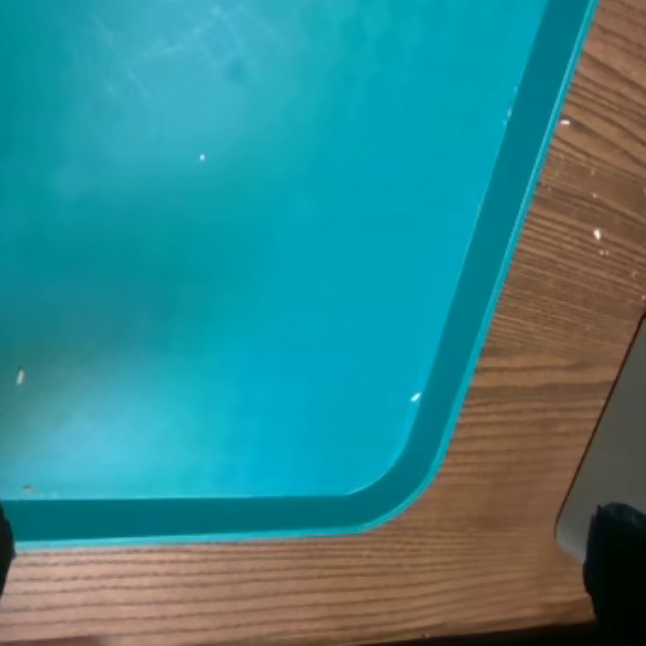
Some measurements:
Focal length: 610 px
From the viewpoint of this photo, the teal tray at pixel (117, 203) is 236 millimetres away.
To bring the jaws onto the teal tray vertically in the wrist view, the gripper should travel 6 millimetres up.
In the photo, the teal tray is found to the left of the gripper.
